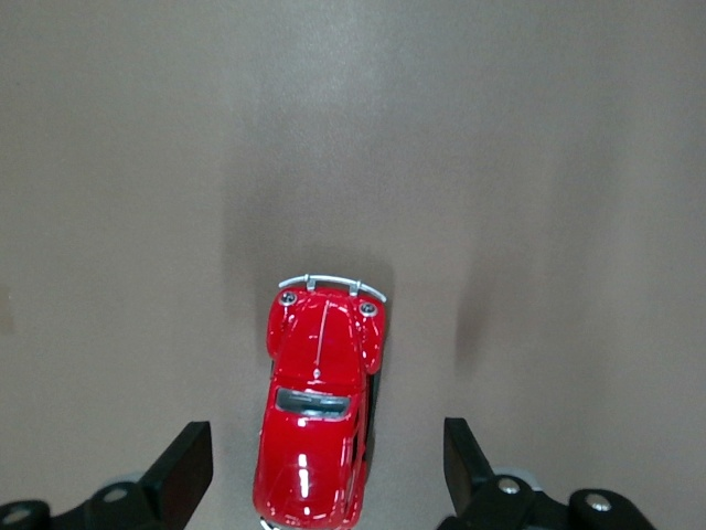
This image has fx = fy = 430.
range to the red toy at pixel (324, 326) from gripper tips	42mm.
